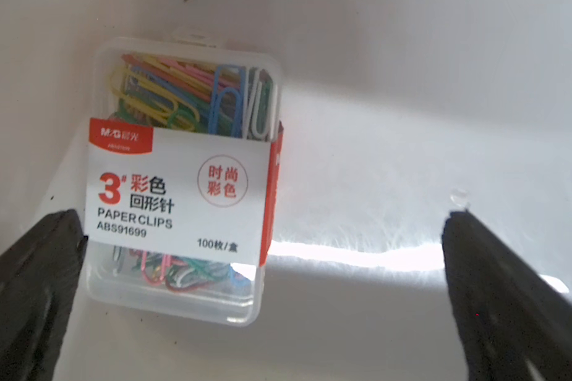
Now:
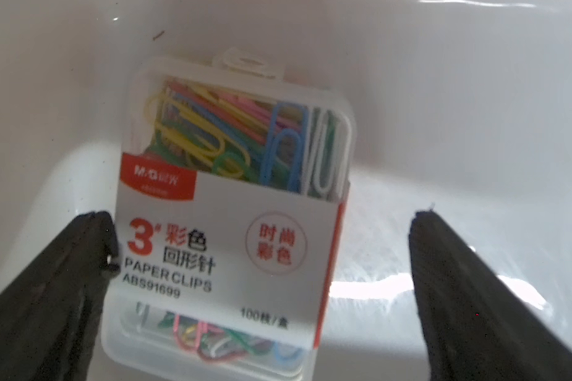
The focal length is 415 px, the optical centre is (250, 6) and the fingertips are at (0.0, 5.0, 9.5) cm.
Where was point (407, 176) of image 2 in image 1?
[393, 133]
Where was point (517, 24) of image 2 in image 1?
out of view
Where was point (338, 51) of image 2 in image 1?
[346, 11]
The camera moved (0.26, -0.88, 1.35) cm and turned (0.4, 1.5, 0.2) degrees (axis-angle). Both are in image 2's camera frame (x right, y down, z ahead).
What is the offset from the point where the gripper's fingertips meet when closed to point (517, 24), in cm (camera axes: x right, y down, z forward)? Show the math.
Match in image 1: out of view, so can't triangulate
Estimated depth ~ 10.0 cm
Right of the camera = (x - centre x) * depth / focal length = (517 - 250) * 10.0 / 415 = 6.4 cm
Down from the camera = (y - centre y) * depth / focal length = (24 - 6) * 10.0 / 415 = 0.4 cm
From the fingertips = (right, down, depth) - fingertips = (6.4, 0.4, 10.0) - (0.0, 5.0, 9.5) = (6.4, -4.6, 0.5) cm
Between the fingers? no
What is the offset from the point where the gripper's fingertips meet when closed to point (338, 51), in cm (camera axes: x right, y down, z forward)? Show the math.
Match in image 1: (346, 11)
Lens distortion: small
Without the rotation = (346, 11) rotated by (-0.4, -1.5, -0.2) degrees = (335, 14)
Shift in y = 14 - 51 = -37 px
Pixels from centre = 14 - 6 = 8 px
Depth = (focal length * move down - pixels from centre * move ahead) / shift = (415 * (-0.88) - 8 * 1.35) / (-37) = (-365.2 - 10.8) / (-37) = -376 / (-37) = 10.2 cm
Right of the camera = (x - centre x) * depth / focal length = (338 - 250) * 10.2 / 415 = 2.2 cm
Down from the camera = (y - centre y) * depth / focal length = (51 - 6) * 10.2 / 415 = 1.1 cm
From the fingertips = (right, down, depth) - fingertips = (2.2, 1.1, 10.2) - (0.0, 5.0, 9.5) = (2.2, -3.9, 0.7) cm
Between the fingers? no
